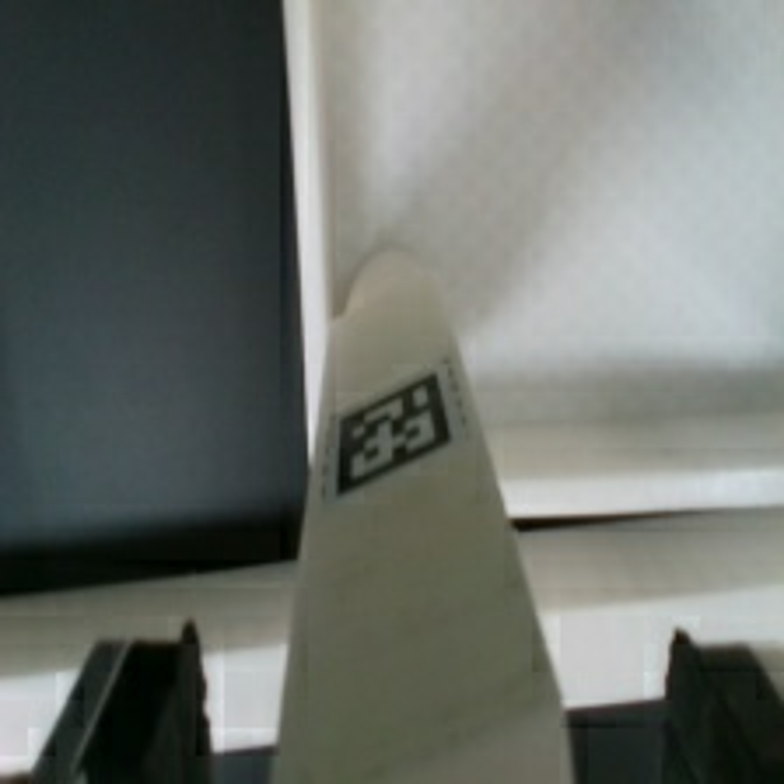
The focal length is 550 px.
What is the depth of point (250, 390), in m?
0.185
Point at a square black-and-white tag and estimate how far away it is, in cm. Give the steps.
Pixel: (393, 425)
Edges: (337, 458), (443, 405)
Span in pixels = sqrt((443 - 337)^2 + (458 - 405)^2) = 119 px
Actual span ≈ 2.2 cm
Distance = focal length * actual span / span in pixels = 550 * 2.2 / 119 = 10.2 cm
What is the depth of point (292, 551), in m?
0.196
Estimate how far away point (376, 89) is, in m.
0.168
